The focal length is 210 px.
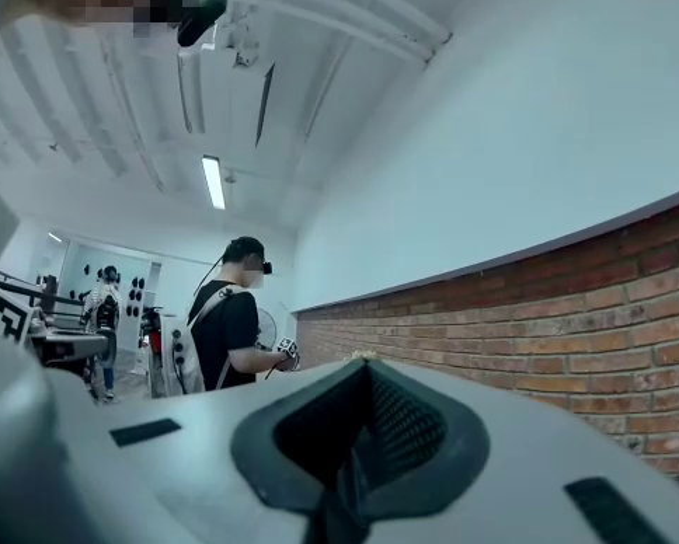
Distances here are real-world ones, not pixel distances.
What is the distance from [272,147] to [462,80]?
2.31 metres

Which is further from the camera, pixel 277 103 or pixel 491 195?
pixel 277 103

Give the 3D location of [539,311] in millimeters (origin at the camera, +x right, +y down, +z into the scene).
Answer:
(603, 141, 482)

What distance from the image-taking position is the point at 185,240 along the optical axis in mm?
3615

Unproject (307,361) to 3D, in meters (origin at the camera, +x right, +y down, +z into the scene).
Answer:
(-0.472, 1.287, 3.018)

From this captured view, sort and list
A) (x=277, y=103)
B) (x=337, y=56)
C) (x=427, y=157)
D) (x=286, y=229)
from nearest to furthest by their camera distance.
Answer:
(x=427, y=157), (x=337, y=56), (x=277, y=103), (x=286, y=229)

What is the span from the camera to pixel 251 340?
859mm

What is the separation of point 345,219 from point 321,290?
807mm

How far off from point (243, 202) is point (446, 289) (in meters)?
3.74

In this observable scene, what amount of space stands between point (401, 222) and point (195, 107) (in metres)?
1.97

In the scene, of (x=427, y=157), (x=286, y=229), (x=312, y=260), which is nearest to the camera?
(x=427, y=157)

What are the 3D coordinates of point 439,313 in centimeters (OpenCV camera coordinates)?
(44.8, 19.6, 89.0)

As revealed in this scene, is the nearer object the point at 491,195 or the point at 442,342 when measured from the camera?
the point at 491,195

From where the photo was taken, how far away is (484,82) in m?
0.57

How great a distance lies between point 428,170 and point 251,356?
1.16 meters

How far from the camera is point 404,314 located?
1.13m

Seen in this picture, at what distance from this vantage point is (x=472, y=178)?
66.8 cm

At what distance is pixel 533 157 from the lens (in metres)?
0.43

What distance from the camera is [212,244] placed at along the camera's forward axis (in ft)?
12.49

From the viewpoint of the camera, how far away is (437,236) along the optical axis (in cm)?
82.9

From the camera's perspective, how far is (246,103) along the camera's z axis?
4.403 feet

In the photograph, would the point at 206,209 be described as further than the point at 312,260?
Yes

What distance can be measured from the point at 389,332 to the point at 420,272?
1.644ft
